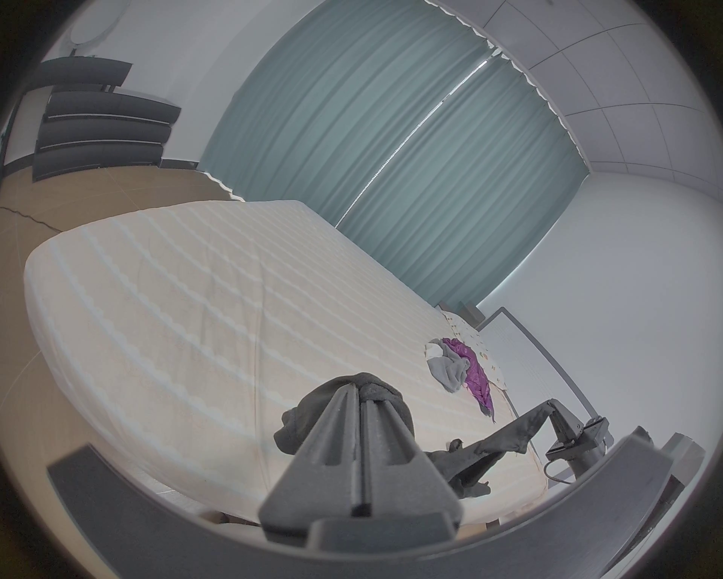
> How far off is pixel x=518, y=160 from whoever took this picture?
The depth is 1.303 m.
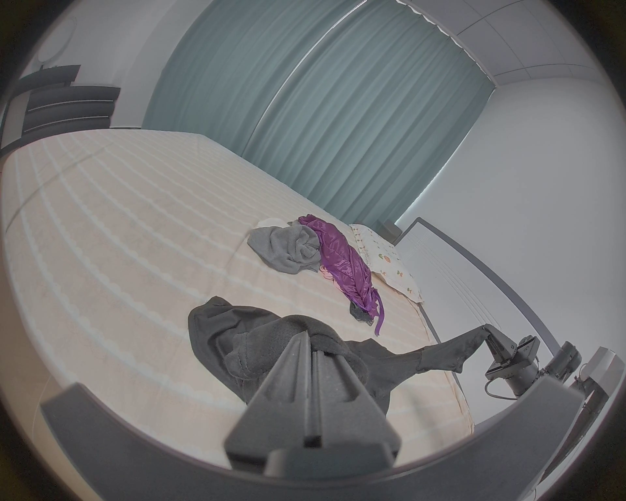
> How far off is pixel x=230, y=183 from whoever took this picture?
The depth is 0.685 m.
